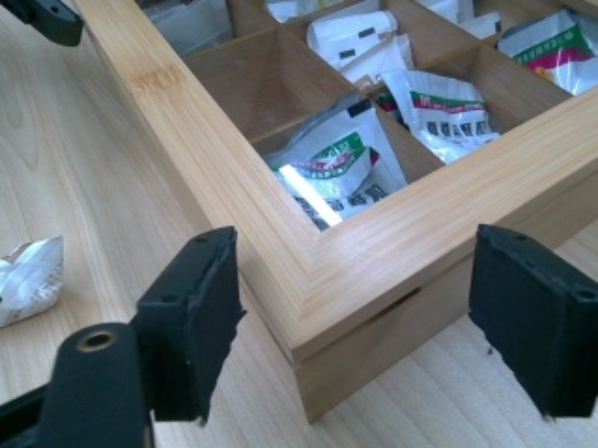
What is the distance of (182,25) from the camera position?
229mm

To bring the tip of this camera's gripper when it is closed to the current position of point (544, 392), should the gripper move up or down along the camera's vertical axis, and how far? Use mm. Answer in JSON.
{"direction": "down", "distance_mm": 24}

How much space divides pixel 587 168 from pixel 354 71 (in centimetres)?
11.7

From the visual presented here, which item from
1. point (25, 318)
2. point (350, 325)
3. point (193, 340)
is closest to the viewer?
point (193, 340)

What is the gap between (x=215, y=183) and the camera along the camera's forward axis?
0.124 meters

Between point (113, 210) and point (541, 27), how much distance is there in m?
0.247

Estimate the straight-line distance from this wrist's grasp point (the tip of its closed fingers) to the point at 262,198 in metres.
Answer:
0.030

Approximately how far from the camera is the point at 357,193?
0.149 m

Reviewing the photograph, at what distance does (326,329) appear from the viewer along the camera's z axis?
0.313 feet

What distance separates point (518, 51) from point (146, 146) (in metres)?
0.221

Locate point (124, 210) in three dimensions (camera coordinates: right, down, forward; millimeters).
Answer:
(-100, -8, 238)

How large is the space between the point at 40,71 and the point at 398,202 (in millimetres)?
334

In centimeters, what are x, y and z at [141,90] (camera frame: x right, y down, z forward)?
(-5.8, -4.9, 15.3)

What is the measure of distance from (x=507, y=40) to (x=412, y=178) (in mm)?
95

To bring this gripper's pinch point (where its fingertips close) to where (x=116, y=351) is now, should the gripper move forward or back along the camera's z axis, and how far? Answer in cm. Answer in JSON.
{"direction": "back", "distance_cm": 5.1}

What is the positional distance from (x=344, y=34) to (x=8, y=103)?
255 mm

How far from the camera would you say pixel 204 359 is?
0.235 feet

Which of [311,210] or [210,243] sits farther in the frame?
[311,210]

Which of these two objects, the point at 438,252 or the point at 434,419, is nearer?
the point at 438,252

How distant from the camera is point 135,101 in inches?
5.87

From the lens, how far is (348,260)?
0.106 m

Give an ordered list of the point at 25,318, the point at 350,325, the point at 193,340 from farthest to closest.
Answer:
the point at 25,318 → the point at 350,325 → the point at 193,340

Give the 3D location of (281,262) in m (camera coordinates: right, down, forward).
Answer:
(-0.004, 0.010, 0.107)

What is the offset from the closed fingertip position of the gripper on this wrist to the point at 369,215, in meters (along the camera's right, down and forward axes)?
(0.005, -0.009, 0.002)

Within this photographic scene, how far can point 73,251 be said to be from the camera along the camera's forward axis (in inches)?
8.82

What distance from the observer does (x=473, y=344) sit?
7.00 inches

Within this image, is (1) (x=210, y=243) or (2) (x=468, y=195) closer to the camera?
(1) (x=210, y=243)
